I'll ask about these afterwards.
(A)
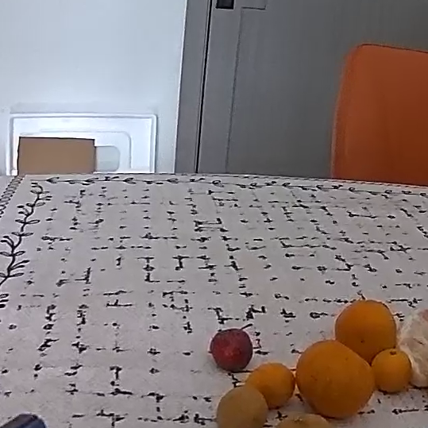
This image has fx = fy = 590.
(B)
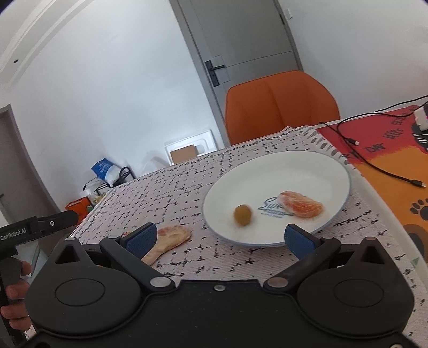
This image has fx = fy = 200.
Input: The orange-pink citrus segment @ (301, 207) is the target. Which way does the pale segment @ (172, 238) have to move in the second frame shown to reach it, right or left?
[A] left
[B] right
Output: B
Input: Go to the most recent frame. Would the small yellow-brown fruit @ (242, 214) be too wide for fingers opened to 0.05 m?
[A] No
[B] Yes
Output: A
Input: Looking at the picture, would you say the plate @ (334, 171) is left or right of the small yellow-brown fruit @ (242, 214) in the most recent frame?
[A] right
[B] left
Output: A
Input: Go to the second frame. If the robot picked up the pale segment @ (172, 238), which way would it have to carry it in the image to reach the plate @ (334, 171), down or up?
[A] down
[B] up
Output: B
